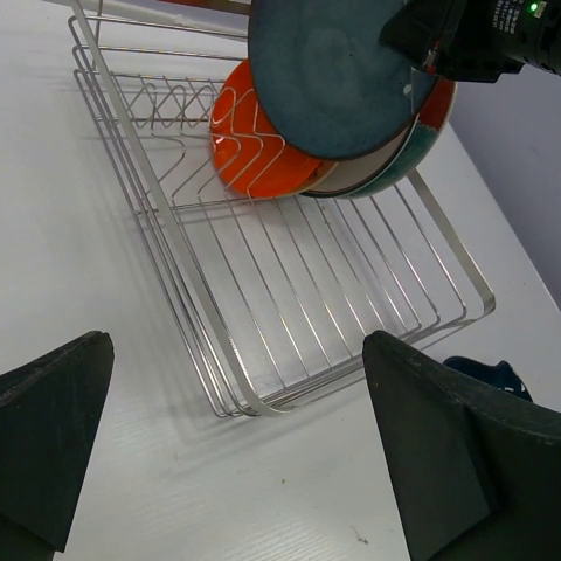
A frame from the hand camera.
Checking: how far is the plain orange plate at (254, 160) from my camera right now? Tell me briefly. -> 46.9 centimeters or so.
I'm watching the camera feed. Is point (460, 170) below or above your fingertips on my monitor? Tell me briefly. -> In the camera image, point (460, 170) is above the fingertips.
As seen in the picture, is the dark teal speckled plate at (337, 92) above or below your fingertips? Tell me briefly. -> The dark teal speckled plate at (337, 92) appears above the fingertips in the picture.
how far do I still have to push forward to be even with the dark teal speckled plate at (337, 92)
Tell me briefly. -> Approximately 29.7 centimeters.
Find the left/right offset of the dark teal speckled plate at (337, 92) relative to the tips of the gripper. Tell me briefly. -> Should be 7.7 centimeters right.
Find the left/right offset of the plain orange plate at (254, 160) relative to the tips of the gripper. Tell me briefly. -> Approximately 0.5 centimeters right.
